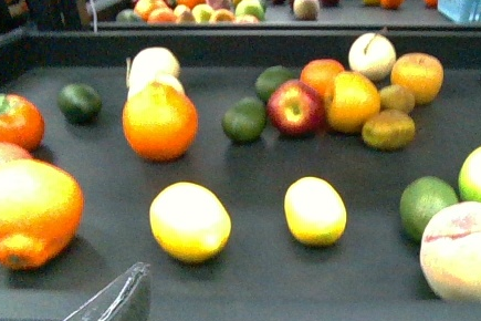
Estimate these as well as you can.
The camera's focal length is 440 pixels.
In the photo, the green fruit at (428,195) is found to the right of the gripper.
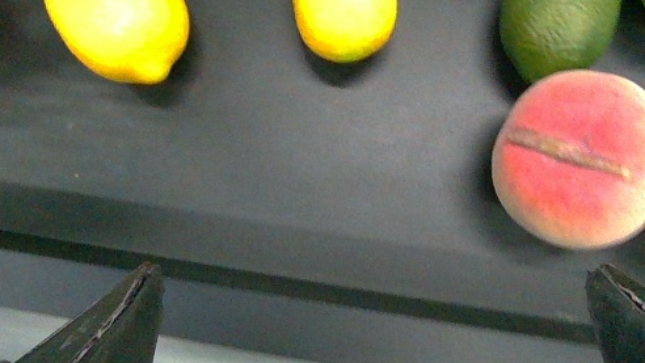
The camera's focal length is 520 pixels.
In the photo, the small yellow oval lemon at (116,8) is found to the left of the gripper.
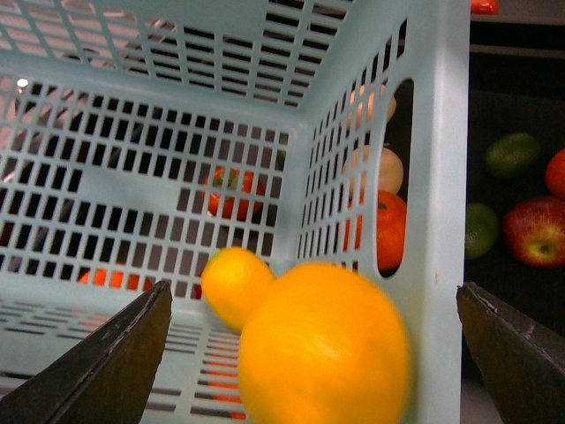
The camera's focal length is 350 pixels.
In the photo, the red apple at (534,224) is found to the right of the gripper.
